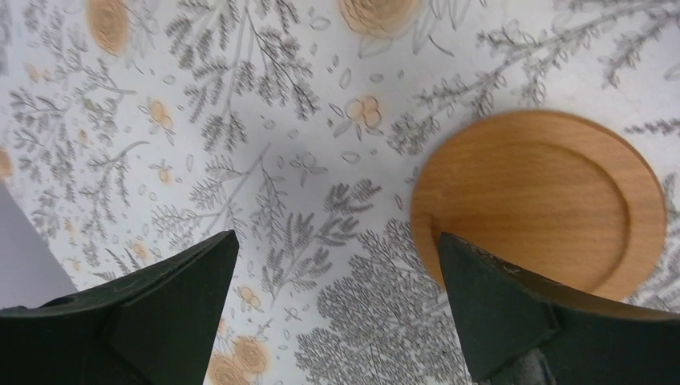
* **the smooth tan coaster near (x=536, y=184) lateral side vs the fingertips:** right
